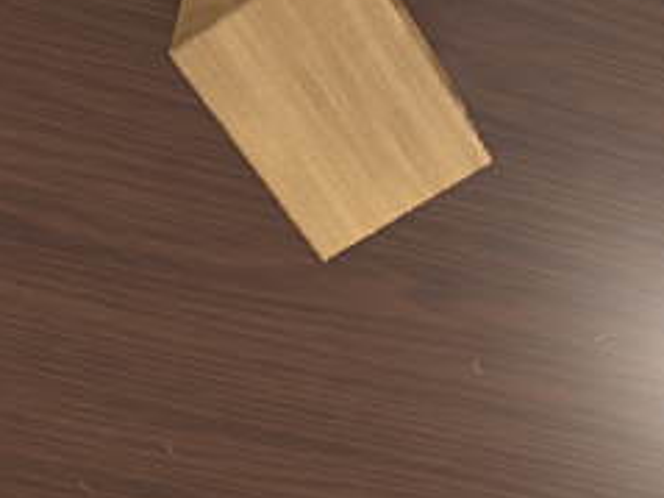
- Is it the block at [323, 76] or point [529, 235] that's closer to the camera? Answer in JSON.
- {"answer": "block at [323, 76]"}
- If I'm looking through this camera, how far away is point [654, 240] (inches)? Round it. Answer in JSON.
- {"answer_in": 11}
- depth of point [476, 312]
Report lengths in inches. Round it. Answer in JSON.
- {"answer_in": 11}
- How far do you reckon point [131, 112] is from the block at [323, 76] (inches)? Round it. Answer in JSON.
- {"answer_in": 3}
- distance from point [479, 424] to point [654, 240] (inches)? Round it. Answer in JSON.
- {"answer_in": 3}
